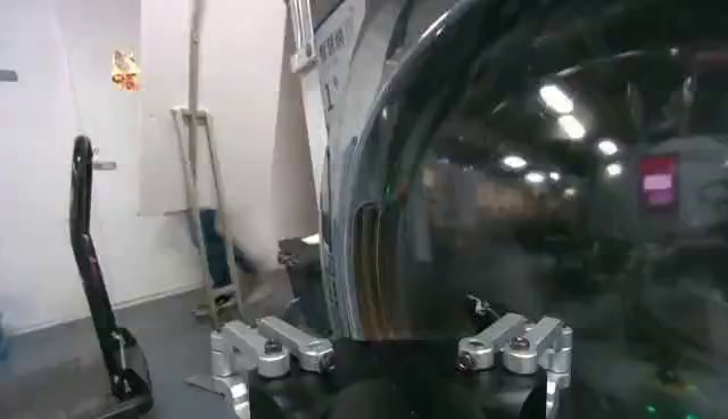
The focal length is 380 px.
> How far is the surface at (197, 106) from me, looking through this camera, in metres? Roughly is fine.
1.5 meters
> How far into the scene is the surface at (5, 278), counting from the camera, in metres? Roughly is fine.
2.6 meters
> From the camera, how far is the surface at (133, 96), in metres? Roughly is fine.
3.0 meters
